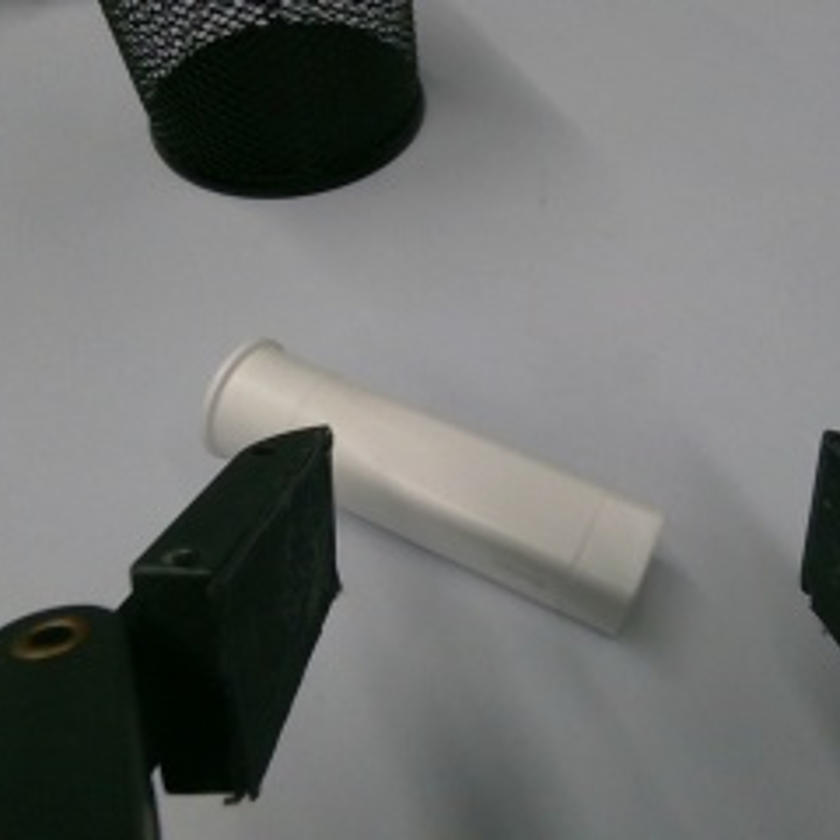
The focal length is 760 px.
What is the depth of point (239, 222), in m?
0.21
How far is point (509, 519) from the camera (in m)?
0.13
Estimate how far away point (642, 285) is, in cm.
19.5
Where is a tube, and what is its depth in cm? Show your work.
Location: (439, 488)
Edges: (212, 386), (640, 576)
Apparent span = √((640 - 212)² + (576 - 386)²) = 468 px
True span ≈ 9.0 cm
Depth = focal length · true span / apparent span = 760 · 9.0 / 468 = 14.6 cm
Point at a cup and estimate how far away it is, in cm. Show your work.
Location: (264, 78)
Edges: (141, 99), (421, 99)
Apparent span = 421 - 141 = 280 px
True span ≈ 7.7 cm
Depth = focal length · true span / apparent span = 760 · 7.7 / 280 = 20.9 cm
